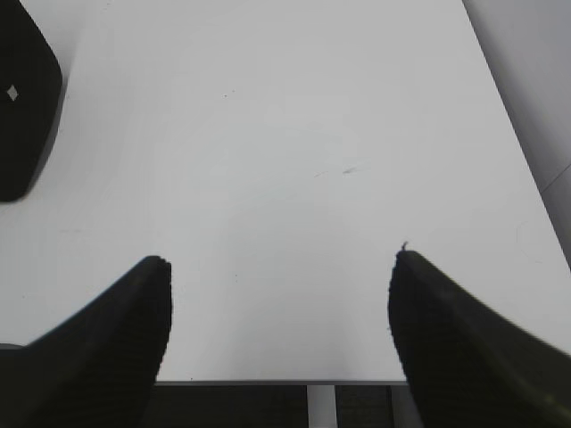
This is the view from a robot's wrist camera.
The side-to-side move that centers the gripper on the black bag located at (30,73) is 213 millimeters to the left.
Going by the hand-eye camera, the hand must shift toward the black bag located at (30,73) up.
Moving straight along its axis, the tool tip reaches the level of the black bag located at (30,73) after 300 millimeters.
